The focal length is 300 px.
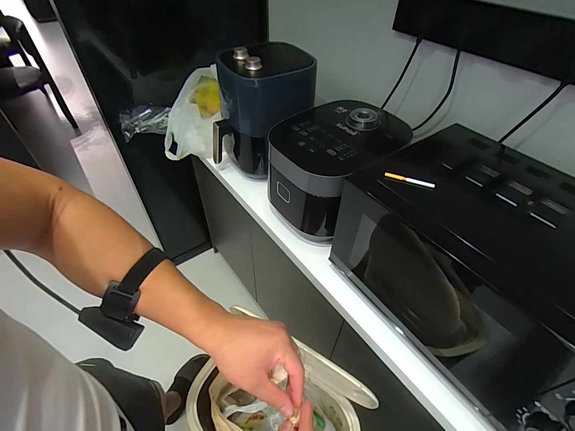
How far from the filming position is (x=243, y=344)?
1.104ft

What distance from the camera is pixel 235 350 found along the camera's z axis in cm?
33.4

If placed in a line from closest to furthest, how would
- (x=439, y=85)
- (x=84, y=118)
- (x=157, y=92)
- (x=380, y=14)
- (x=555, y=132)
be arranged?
(x=555, y=132)
(x=439, y=85)
(x=380, y=14)
(x=157, y=92)
(x=84, y=118)

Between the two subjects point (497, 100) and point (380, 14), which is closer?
point (497, 100)

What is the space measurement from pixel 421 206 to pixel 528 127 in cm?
25.3

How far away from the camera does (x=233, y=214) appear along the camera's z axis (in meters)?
1.055

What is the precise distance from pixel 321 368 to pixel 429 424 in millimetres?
271

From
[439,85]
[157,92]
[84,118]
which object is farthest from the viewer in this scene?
[84,118]

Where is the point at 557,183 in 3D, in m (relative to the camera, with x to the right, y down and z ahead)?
(0.440, -0.052, 0.486)

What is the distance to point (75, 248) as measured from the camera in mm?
327

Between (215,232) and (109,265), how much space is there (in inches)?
38.26

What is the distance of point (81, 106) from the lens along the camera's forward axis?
215.5cm

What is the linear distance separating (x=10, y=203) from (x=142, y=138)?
1.600m

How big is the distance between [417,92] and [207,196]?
0.762 meters

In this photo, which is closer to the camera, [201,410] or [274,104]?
[201,410]

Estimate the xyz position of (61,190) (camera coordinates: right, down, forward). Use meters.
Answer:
(-0.246, -0.028, 0.325)

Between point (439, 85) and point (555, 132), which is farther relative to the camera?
point (439, 85)

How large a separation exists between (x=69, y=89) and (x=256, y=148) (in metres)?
2.215

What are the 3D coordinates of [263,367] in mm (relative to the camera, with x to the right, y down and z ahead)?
(-27, 171, 336)

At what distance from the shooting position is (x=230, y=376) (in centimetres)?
33.0

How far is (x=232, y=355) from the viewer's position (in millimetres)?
333

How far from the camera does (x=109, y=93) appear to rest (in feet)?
4.640

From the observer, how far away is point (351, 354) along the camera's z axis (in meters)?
0.763
